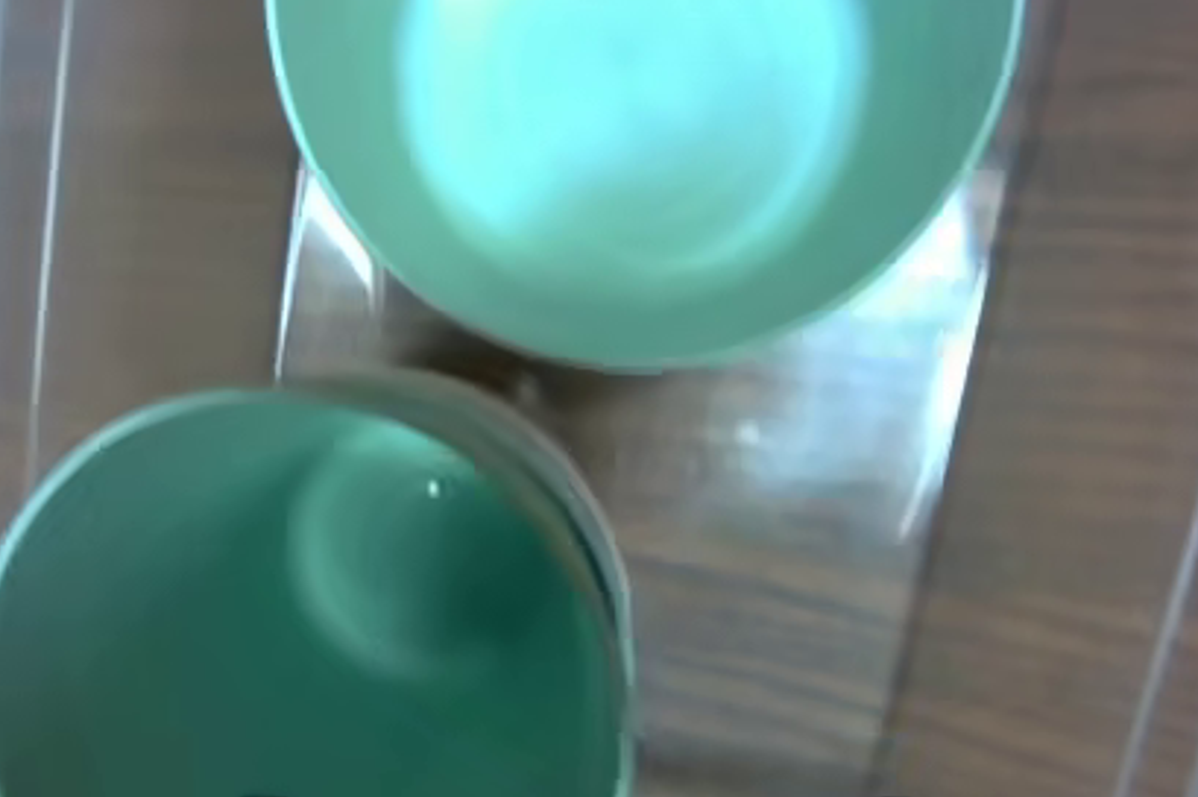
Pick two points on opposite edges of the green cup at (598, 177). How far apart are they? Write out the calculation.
Real size ≈ 10.4 cm
Opposite edges: (320, 177), (962, 177)
Size in pixels = 962 - 320 = 642 px
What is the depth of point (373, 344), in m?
0.22
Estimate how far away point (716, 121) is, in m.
0.20
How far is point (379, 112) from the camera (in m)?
0.18
